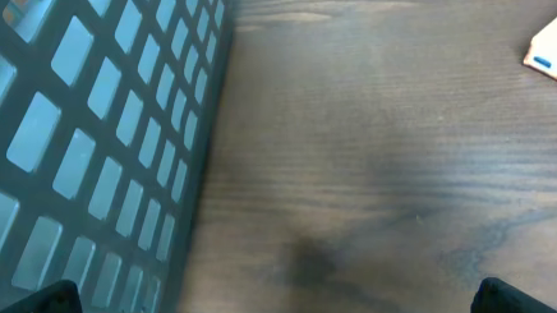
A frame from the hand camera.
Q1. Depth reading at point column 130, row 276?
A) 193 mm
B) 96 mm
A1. A

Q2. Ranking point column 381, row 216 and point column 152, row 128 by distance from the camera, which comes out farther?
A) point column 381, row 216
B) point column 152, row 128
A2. A

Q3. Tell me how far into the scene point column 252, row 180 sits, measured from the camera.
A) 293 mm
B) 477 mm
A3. A

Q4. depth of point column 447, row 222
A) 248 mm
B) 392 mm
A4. A

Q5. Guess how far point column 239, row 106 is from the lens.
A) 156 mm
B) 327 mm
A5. B

